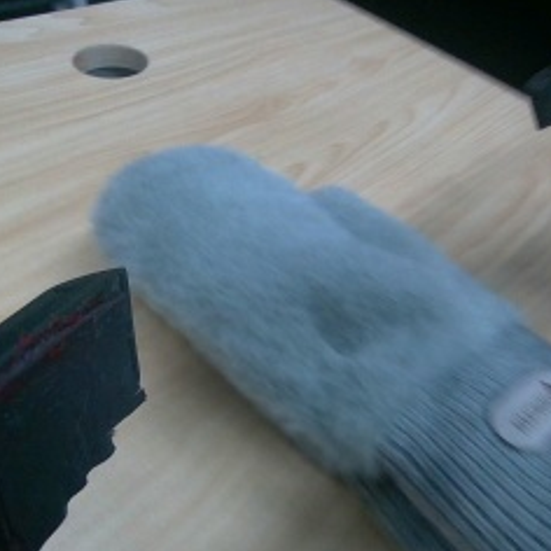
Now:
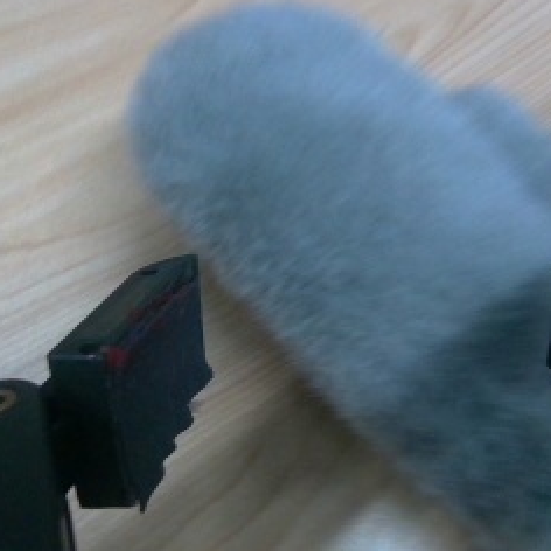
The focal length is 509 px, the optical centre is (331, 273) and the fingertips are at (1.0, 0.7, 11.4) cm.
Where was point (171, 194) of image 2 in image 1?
[117, 252]
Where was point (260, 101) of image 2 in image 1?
[172, 193]
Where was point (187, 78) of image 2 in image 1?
[128, 187]
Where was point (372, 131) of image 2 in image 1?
[243, 203]
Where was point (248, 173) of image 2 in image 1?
[163, 232]
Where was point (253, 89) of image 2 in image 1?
[168, 188]
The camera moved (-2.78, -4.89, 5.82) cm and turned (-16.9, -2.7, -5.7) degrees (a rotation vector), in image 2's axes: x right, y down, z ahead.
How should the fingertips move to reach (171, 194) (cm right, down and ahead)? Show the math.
In image 1: (117, 252)
Lens distortion: small
Without the rotation = (117, 252) rotated by (16.9, 2.7, 5.7) degrees = (143, 76)
Shift in y = 76 - 194 = -118 px
Pixels from centre = 76 - 273 = -197 px
Depth = (focal length * move down - pixels from centre * move ahead) / shift = (509 * (-4.89) - (-197) * 5.82) / (-118) = (-2489.01 - (-1146.54)) / (-118) = -1342.47 / (-118) = 11.4 cm
Right of the camera = (x - centre x) * depth / focal length = (171 - 331) * 11.4 / 509 = -3.6 cm
Down from the camera = (y - centre y) * depth / focal length = (194 - 273) * 11.4 / 509 = -1.8 cm
From the fingertips = (right, down, depth) - fingertips = (-3.6, -1.8, 11.4) - (1.0, 0.7, 11.4) = (-4.6, -2.5, 0.0) cm
Between the fingers? no
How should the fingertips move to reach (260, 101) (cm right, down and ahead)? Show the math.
In image 1: (172, 193)
Lens distortion: small
Without the rotation = (172, 193) rotated by (16.9, 2.7, 5.7) degrees = (201, 13)
Shift in y = 13 - 101 = -88 px
Pixels from centre = 13 - 273 = -260 px
Depth = (focal length * move down - pixels from centre * move ahead) / shift = (509 * (-4.89) - (-260) * 5.82) / (-88) = (-2489.01 - (-1513.2)) / (-88) = -975.81 / (-88) = 11.1 cm
Right of the camera = (x - centre x) * depth / focal length = (260 - 331) * 11.1 / 509 = -1.5 cm
Down from the camera = (y - centre y) * depth / focal length = (101 - 273) * 11.1 / 509 = -3.8 cm
From the fingertips = (right, down, depth) - fingertips = (-1.5, -3.8, 11.1) - (1.0, 0.7, 11.4) = (-2.5, -4.5, -0.3) cm
Between the fingers? no
